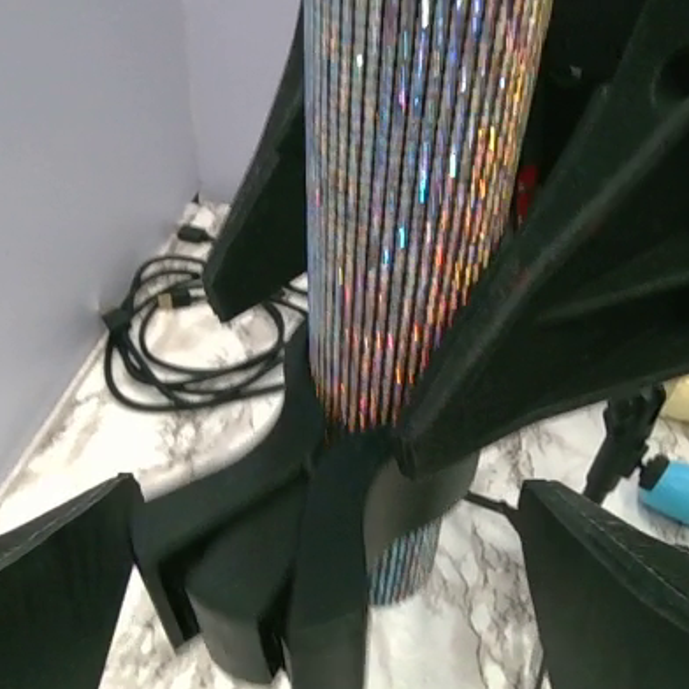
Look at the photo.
What's the distance between the gripper's fingertips and the blue microphone at pixel (684, 493)? (in centimetres) -> approximately 44.8 centimetres
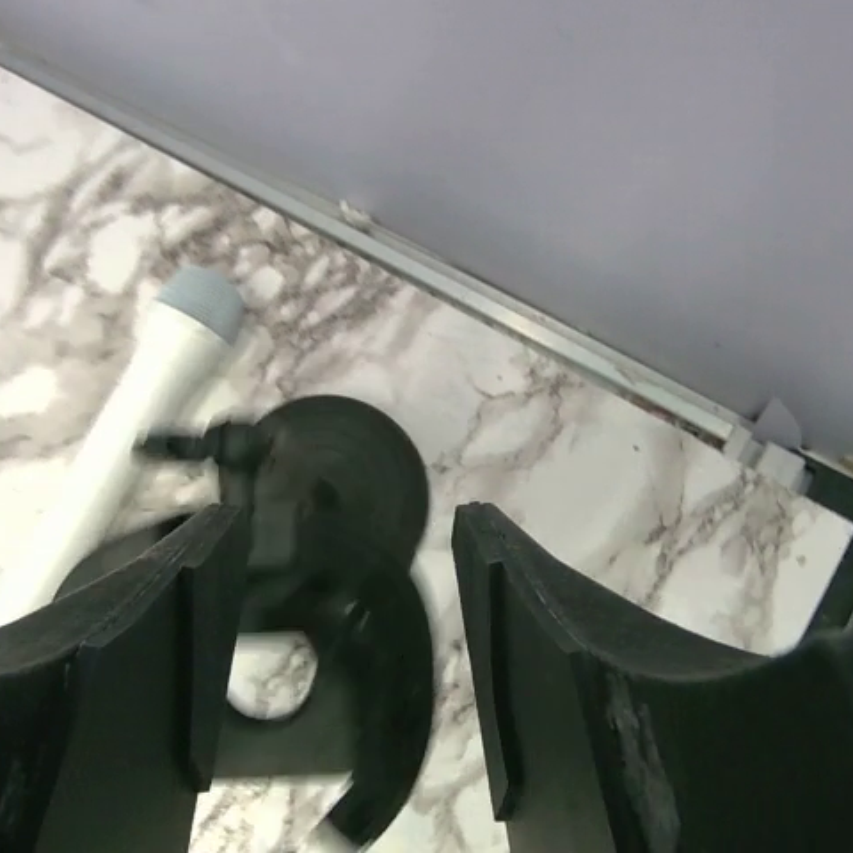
What's the distance between the gripper's fingertips and the white mic at pixel (191, 327)? (in centimetres) -> approximately 24.3 centimetres
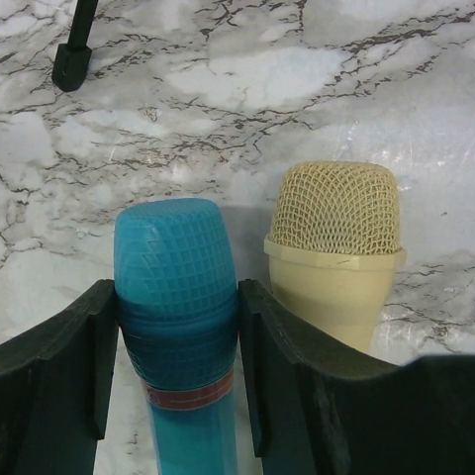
What's the distance between the gripper's fingertips and the blue microphone at pixel (175, 274)? (in centimetres) -> approximately 2.7 centimetres
